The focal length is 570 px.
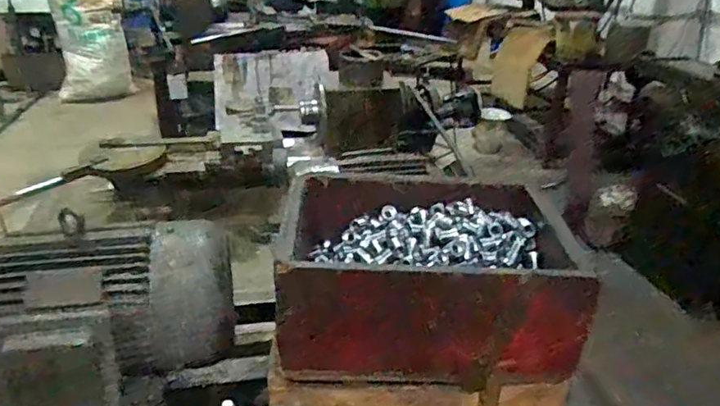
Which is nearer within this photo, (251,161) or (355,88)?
(251,161)

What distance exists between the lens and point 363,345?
652 mm

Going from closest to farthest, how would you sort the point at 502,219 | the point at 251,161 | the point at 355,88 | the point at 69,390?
the point at 69,390 → the point at 502,219 → the point at 251,161 → the point at 355,88

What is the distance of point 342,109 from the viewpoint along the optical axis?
1.360 metres

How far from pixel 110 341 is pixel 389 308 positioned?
0.313m

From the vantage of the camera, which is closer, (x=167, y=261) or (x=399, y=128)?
(x=167, y=261)

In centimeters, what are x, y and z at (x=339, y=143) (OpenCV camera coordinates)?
(-4.9, -14.3, 138.4)

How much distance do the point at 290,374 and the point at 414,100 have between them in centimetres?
85.6

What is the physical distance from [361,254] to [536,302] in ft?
0.788

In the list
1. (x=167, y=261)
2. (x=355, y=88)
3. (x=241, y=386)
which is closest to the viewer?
(x=167, y=261)

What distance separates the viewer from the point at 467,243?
729 millimetres

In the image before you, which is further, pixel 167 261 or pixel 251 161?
pixel 251 161

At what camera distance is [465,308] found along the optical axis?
624 mm

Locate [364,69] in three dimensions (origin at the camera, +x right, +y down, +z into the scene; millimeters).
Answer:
(12, -318, 1359)

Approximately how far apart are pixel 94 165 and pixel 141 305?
72.1cm

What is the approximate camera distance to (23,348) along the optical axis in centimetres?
59.9

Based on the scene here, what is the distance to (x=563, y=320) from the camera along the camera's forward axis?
0.627 m

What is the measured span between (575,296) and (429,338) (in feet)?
0.535

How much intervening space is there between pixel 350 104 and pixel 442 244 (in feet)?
2.356

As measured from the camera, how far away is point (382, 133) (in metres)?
1.390

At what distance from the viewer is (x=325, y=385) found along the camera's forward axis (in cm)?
67.5

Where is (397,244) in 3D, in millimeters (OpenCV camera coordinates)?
(49, 54, 744)

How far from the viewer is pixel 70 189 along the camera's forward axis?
56.52 inches
